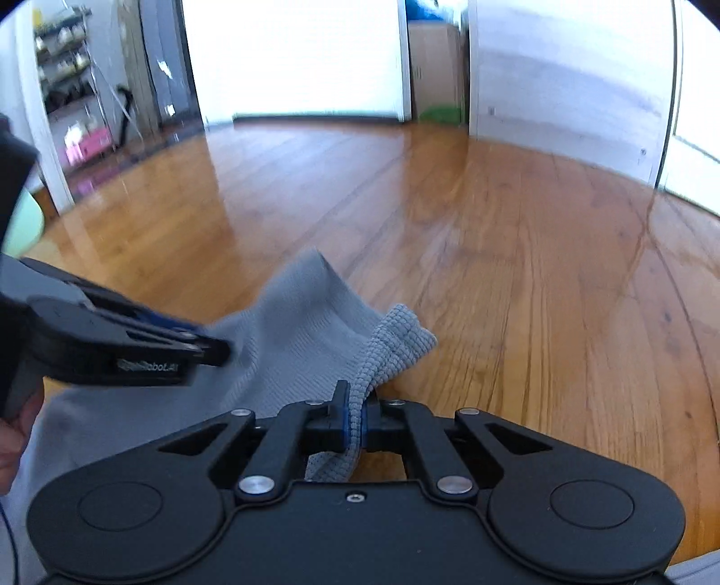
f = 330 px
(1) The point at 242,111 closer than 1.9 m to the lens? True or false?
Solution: true
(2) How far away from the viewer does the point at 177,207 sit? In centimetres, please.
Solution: approx. 45.5 cm
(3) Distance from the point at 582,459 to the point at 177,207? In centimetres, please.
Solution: approx. 54.5 cm
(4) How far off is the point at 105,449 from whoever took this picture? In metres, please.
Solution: approx. 0.144 m
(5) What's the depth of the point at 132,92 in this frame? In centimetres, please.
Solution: approx. 133.3 cm
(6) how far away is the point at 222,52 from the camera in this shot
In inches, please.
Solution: approx. 34.9 in
